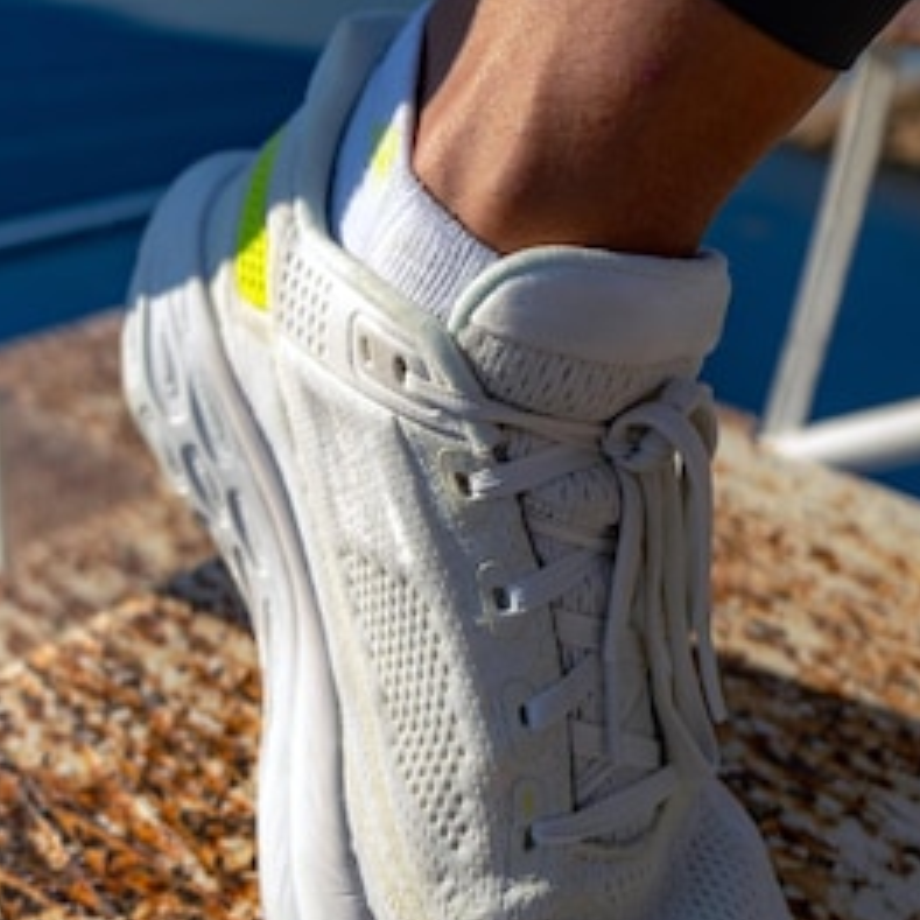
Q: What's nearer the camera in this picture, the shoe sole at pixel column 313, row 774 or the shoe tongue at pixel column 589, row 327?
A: the shoe tongue
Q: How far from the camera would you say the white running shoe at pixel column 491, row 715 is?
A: about 29.1 cm
